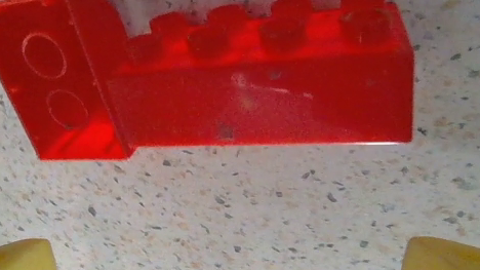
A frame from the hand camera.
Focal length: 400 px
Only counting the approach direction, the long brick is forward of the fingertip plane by 6 mm.
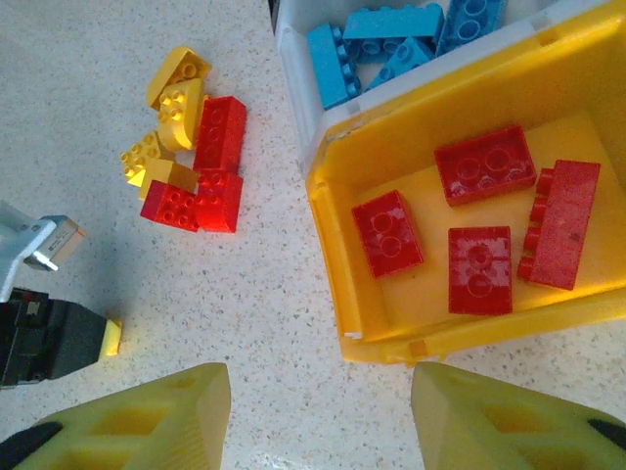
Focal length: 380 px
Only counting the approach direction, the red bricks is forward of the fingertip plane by 111 mm.
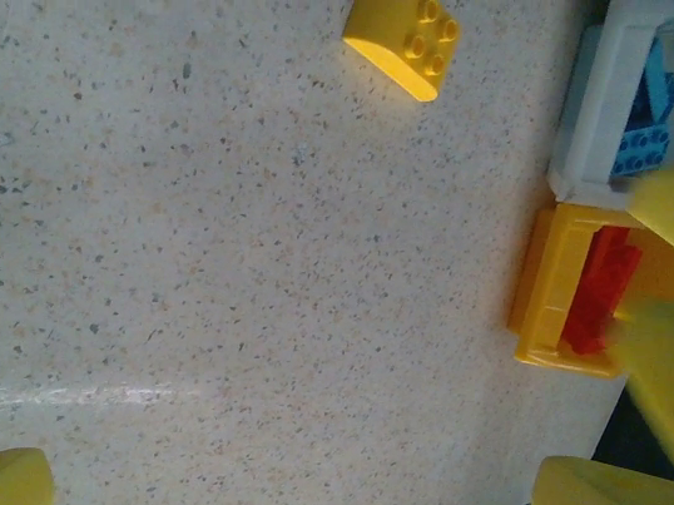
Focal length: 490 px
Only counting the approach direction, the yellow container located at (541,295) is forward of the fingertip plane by 243 mm.
